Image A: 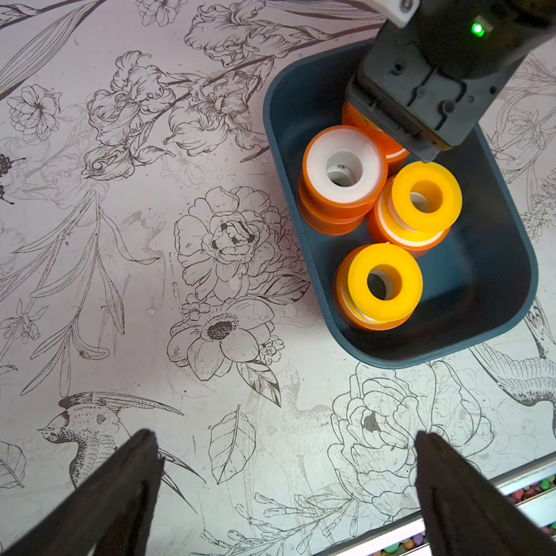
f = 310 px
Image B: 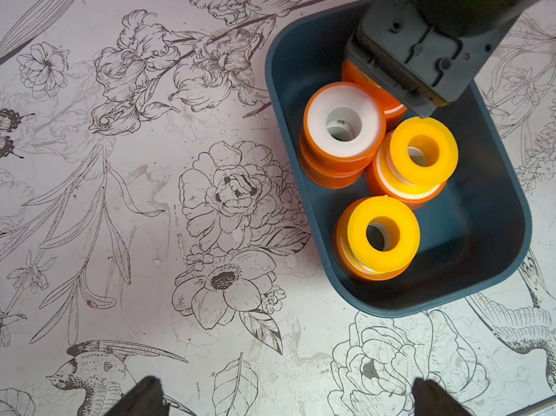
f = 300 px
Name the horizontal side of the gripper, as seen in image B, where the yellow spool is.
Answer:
right
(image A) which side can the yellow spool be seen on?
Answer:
right
